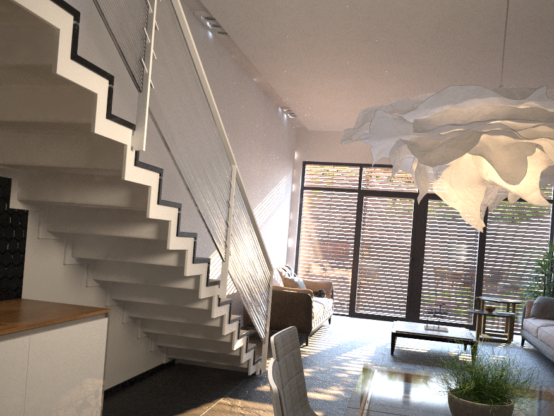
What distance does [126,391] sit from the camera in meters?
4.57

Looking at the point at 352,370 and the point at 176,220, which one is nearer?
the point at 176,220

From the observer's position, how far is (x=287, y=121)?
33.1ft

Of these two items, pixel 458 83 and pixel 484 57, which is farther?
pixel 458 83

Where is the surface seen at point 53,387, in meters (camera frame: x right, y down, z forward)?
(-1.10, 0.88, 2.69)

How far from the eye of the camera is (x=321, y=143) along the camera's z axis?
10.8 meters

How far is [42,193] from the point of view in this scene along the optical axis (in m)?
3.21

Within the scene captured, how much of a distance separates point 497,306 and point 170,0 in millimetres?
8826

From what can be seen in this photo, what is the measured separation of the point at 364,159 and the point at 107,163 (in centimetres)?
819

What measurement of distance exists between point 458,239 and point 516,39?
17.7ft

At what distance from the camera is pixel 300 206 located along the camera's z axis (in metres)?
10.9

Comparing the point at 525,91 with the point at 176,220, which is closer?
the point at 525,91

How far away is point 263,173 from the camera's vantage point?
28.4 ft

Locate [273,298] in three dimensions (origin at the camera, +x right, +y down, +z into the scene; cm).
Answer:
(-5, 120, 734)

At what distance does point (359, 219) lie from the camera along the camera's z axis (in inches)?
418

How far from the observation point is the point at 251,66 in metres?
7.29

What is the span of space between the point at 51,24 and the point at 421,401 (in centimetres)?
213

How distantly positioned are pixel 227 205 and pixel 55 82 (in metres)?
1.79

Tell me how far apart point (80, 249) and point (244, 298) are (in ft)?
4.83

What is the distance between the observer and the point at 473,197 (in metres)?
2.02

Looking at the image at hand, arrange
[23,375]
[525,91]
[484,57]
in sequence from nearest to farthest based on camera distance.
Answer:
[525,91] < [23,375] < [484,57]

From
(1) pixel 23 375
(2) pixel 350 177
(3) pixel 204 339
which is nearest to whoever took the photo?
(1) pixel 23 375

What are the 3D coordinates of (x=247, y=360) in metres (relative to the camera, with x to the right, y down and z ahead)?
(-0.28, 1.45, 5.27)
